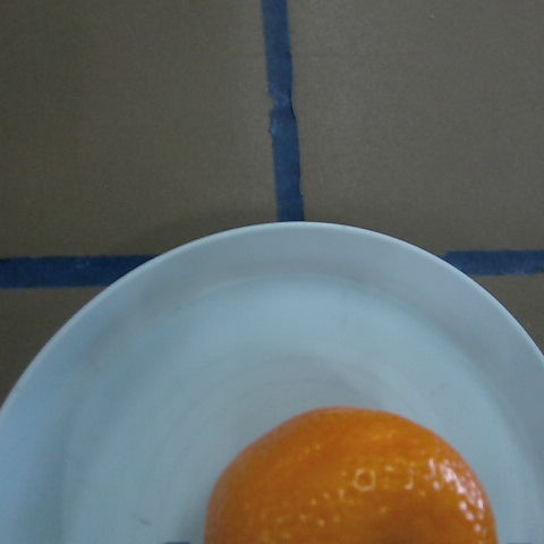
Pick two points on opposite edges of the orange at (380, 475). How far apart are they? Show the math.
Actual size: about 7.9 cm
Edge pixels: (221, 475), (475, 475)
Size in pixels = 475 - 221 = 254 px
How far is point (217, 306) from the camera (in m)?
0.168
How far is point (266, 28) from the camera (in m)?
0.193
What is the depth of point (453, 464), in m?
0.158
